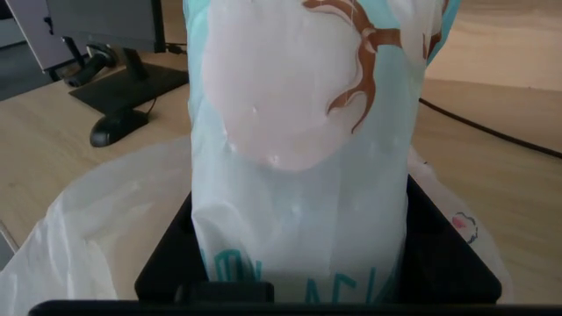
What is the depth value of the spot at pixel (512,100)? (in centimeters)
34 cm
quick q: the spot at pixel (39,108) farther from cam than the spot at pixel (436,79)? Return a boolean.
true
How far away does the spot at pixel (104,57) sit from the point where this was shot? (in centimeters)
77 cm
